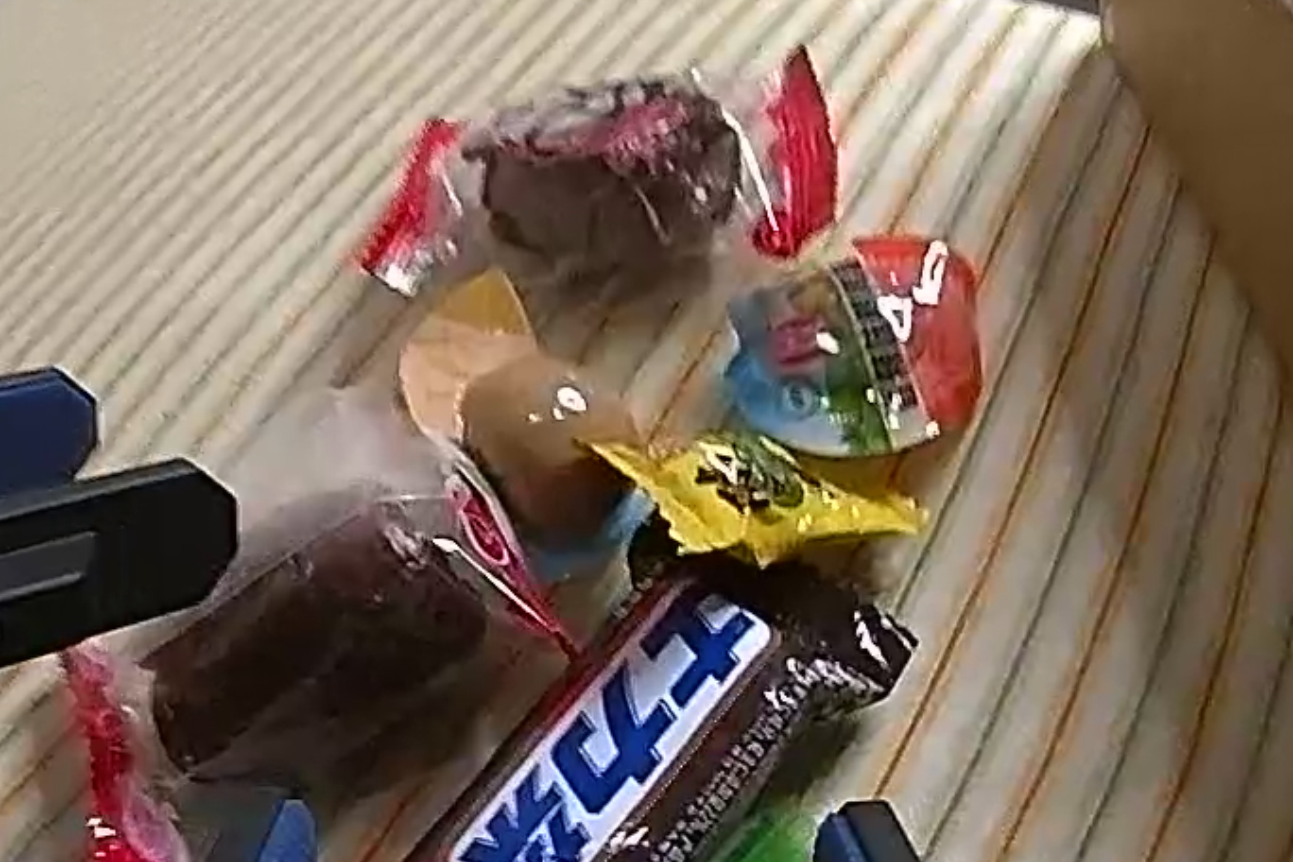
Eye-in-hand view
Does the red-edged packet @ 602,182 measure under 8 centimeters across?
yep
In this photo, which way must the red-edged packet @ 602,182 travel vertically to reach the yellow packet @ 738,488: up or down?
down
